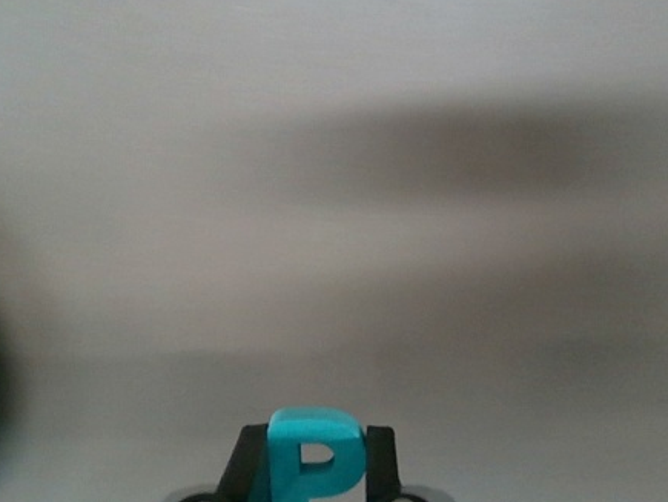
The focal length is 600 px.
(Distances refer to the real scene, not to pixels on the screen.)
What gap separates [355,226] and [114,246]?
9.0 cm

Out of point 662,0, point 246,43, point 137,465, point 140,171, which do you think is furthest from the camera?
point 137,465

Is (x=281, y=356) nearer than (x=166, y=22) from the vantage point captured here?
No

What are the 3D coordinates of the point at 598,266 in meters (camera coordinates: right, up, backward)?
(0.084, -0.005, -0.187)

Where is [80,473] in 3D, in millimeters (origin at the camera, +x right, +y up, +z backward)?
(-109, -96, -260)

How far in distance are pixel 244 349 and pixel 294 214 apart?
57 mm

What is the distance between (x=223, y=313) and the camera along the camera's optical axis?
8.67 inches

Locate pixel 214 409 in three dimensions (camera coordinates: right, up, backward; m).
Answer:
(-0.047, -0.062, -0.235)

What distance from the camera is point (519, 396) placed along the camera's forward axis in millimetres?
207

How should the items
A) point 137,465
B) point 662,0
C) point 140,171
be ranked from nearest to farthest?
point 662,0
point 140,171
point 137,465

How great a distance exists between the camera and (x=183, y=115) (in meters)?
0.198

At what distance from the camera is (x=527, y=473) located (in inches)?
8.52

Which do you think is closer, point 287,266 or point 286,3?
point 286,3

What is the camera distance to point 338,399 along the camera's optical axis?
0.730 ft

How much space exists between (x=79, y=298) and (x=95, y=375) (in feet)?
0.109

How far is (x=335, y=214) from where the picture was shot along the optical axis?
19.9 cm

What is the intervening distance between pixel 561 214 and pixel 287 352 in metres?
0.107

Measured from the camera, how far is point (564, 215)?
0.184 meters

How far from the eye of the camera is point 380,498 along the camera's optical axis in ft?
0.404

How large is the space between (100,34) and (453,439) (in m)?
0.186

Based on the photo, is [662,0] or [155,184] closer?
[662,0]

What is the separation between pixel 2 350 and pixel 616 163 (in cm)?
24.1

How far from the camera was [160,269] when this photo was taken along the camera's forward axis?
0.720 feet
